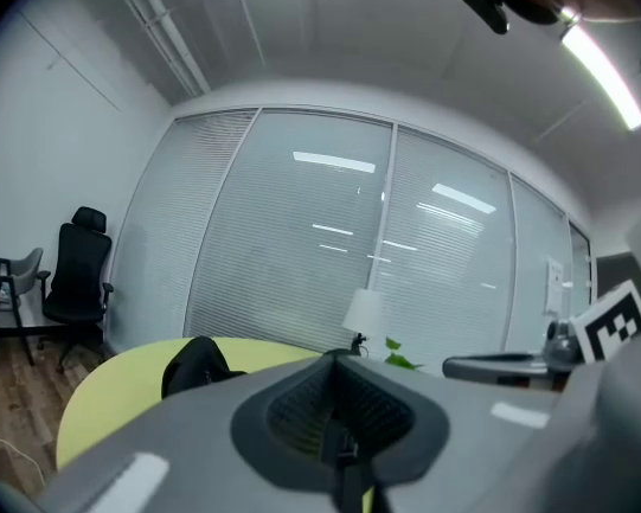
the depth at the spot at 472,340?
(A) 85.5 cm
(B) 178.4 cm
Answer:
A
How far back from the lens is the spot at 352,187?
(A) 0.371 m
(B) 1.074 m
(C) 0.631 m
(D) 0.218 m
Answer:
B
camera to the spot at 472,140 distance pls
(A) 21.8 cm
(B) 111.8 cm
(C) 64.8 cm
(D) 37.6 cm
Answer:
B
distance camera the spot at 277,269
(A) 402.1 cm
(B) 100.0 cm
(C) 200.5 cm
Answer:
B
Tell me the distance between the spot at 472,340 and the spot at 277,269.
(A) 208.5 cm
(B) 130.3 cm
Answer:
B
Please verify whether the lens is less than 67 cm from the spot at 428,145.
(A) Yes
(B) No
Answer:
B
